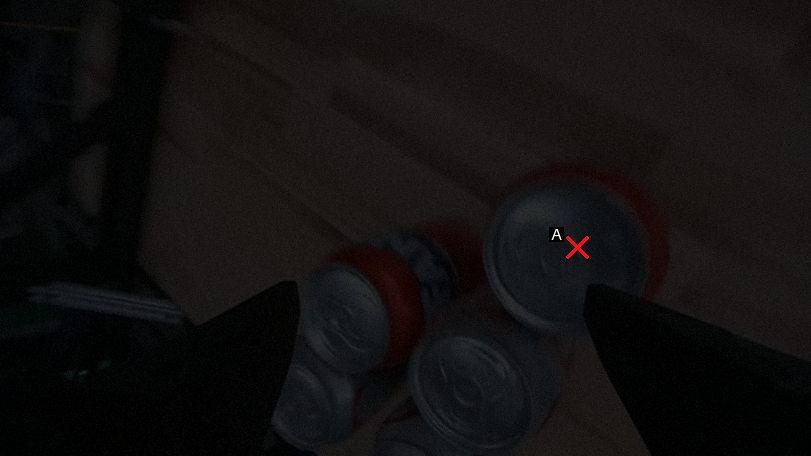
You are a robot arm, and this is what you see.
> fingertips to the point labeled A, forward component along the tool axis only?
29 millimeters
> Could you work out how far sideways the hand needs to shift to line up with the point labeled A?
right by 43 millimeters
